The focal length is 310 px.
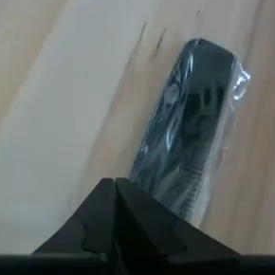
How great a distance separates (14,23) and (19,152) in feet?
0.235

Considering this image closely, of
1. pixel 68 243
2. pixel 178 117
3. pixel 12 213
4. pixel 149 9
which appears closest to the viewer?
pixel 68 243

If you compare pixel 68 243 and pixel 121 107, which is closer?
pixel 68 243

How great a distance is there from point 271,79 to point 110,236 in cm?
12.9

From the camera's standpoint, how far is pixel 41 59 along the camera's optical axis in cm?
14.8

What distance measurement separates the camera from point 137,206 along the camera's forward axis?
82 mm

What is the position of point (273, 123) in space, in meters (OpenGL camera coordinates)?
(0.062, 0.007, -0.153)

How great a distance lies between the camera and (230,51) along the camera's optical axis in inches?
6.29

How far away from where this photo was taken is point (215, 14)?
0.557 feet

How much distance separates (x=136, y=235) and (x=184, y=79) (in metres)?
0.092

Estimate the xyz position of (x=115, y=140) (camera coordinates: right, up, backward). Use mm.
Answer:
(-11, -2, -140)

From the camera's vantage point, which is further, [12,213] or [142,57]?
[142,57]

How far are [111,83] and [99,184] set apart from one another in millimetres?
65

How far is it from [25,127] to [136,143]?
5.1cm

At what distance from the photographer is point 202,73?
0.151 m

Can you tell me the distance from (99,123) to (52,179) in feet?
0.111

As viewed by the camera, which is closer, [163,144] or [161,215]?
[161,215]

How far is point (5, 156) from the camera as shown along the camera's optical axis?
5.12 inches

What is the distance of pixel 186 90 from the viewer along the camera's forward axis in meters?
0.147

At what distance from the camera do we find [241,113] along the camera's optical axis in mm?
152

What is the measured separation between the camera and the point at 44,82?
0.144 metres

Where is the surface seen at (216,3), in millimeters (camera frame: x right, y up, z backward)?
(42, 72, -172)

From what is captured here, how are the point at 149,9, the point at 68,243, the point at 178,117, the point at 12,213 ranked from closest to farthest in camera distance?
the point at 68,243 < the point at 12,213 < the point at 178,117 < the point at 149,9
